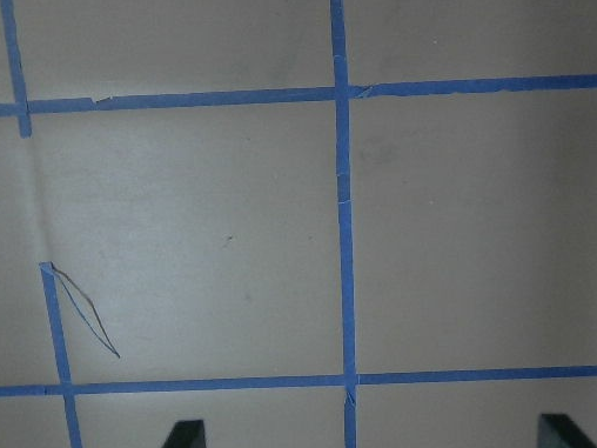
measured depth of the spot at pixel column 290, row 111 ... 424 millimetres.
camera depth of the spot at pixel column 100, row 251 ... 457 millimetres.
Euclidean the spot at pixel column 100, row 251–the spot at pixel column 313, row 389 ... 214 millimetres.
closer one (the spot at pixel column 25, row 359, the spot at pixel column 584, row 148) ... The spot at pixel column 584, row 148.
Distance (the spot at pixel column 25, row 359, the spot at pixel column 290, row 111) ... 313 millimetres.
